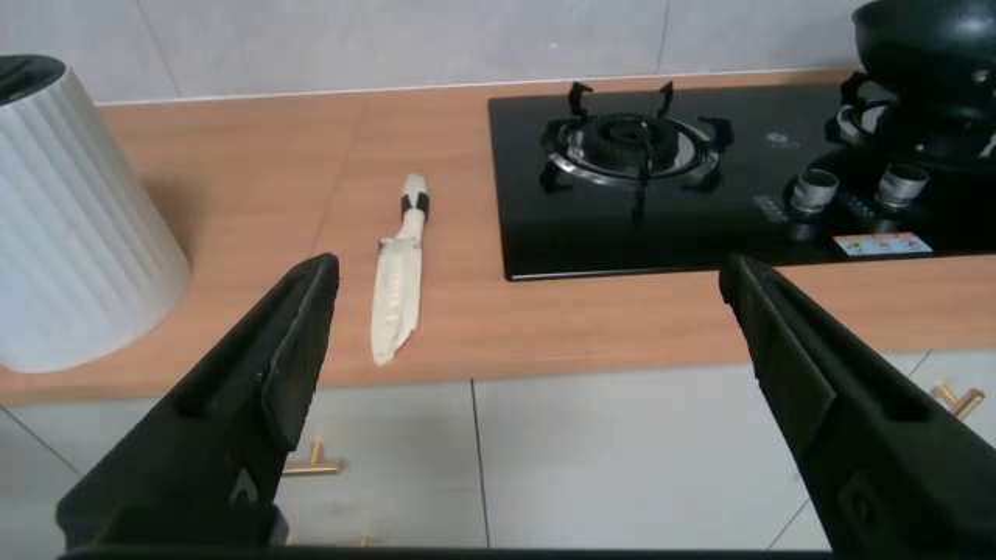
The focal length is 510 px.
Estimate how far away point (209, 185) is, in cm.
55.5
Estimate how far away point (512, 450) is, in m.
0.47
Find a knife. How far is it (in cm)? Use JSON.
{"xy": [399, 280], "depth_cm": 41.1}
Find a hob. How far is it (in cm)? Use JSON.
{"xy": [701, 171], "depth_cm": 54.2}
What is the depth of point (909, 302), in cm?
41.0
